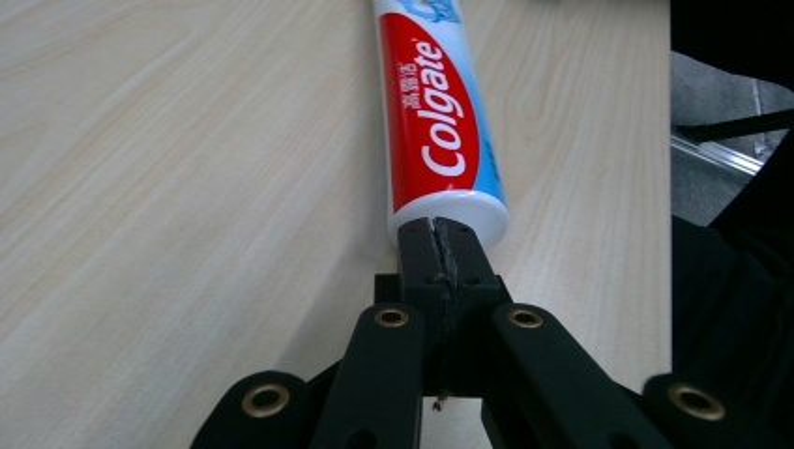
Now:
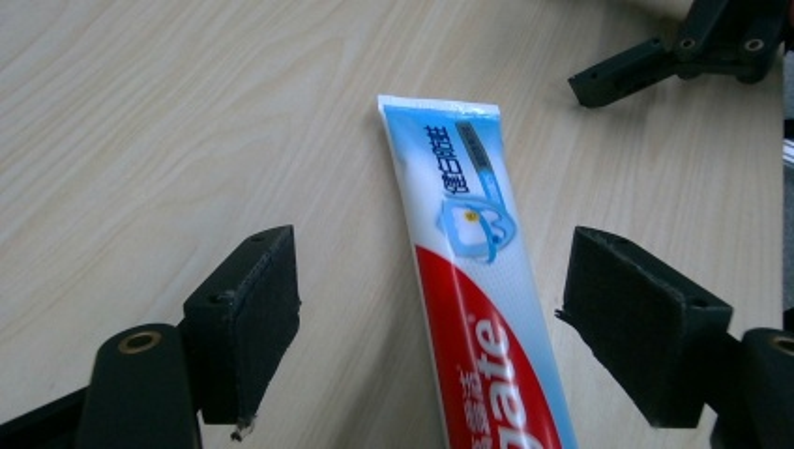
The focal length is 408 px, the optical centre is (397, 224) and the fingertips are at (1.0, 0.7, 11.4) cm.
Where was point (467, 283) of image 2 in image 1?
[415, 24]
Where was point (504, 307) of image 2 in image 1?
[441, 40]
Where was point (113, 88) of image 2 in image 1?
out of view
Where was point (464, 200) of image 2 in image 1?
out of view
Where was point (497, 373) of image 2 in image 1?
[429, 65]
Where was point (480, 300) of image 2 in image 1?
[423, 33]
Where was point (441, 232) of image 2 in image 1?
[397, 5]
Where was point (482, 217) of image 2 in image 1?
[433, 5]
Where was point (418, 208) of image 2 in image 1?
out of view
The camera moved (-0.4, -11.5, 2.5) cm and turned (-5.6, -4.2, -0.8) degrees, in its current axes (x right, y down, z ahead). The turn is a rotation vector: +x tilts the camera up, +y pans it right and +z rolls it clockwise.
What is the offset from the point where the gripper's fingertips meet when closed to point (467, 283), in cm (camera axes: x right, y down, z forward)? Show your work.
Match in image 1: (415, 24)
Lens distortion: small
Without the rotation = (415, 24) rotated by (5.6, 4.2, 0.8) degrees = (450, -29)
Disparity in y = -29 − 283 = -312 px
Pixels from centre = -29 − 224 = -253 px
Depth = (focal length × move down − pixels from centre × move ahead) / disparity = (408 × (-11.5) − (-253) × 2.5) / (-312) = (-4692 − (-632.5)) / (-312) = -4059.5 / (-312) = 13.0 cm
Right of the camera = (x − centre x) × depth / focal length = (467 − 397) × 13.0 / 408 = 2.2 cm
Down from the camera = (y − centre y) × depth / focal length = (283 − 224) × 13.0 / 408 = 1.9 cm
From the fingertips = (right, down, depth) − fingertips = (2.2, 1.9, 13.0) − (1.0, 0.7, 11.4) = (1.2, 1.2, 1.6) cm
Is that point where the fingertips would close? maybe
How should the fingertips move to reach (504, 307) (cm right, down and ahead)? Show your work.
Match in image 1: (441, 40)
Lens distortion: small
Without the rotation = (441, 40) rotated by (5.6, 4.2, 0.8) degrees = (478, -12)
Disparity in y = -12 − 307 = -319 px
Pixels from centre = -12 − 224 = -236 px
Depth = (focal length × move down − pixels from centre × move ahead) / disparity = (408 × (-11.5) − (-236) × 2.5) / (-319) = (-4692 − (-590)) / (-319) = -4102 / (-319) = 12.9 cm
Right of the camera = (x − centre x) × depth / focal length = (504 − 397) × 12.9 / 408 = 3.4 cm
Down from the camera = (y − centre y) × depth / focal length = (307 − 224) × 12.9 / 408 = 2.6 cm
From the fingertips = (right, down, depth) − fingertips = (3.4, 2.6, 12.9) − (1.0, 0.7, 11.4) = (2.4, 1.9, 1.5) cm
Is that point where the fingertips would close? no
